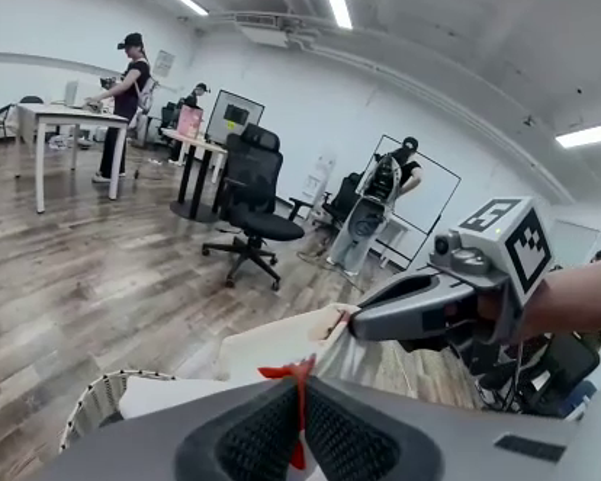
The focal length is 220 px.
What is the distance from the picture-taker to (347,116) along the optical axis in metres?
3.591

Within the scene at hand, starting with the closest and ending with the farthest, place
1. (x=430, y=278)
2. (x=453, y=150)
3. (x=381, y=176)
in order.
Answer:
(x=430, y=278), (x=381, y=176), (x=453, y=150)

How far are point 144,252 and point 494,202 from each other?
167.3 centimetres

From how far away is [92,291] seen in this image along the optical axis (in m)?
0.829

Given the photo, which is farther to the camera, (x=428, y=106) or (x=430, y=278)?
(x=428, y=106)

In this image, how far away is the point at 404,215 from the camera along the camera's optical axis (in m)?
2.886

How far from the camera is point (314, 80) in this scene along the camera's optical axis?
3626mm

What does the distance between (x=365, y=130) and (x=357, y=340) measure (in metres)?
4.057

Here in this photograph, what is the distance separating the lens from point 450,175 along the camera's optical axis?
8.554ft

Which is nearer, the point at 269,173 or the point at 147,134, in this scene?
the point at 269,173

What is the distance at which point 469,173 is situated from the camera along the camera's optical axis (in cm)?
315.7

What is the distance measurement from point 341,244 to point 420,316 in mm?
2346

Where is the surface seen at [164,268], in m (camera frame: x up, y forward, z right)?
(-0.156, 1.252, -0.868)

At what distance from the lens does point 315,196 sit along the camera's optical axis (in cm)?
380.6

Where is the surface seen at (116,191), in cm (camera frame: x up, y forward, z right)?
(53.2, 172.9, -173.8)

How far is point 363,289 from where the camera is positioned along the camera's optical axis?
2.275 meters

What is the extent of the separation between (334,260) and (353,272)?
0.260 meters

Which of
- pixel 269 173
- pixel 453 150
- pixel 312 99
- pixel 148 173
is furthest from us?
pixel 312 99

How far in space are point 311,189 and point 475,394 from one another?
3.595 meters

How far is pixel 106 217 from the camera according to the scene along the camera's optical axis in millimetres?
1429

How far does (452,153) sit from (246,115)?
3.307 m

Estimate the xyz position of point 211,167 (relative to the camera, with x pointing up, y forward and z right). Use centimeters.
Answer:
(160.0, 448.0, -189.4)

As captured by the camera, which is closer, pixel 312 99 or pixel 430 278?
pixel 430 278
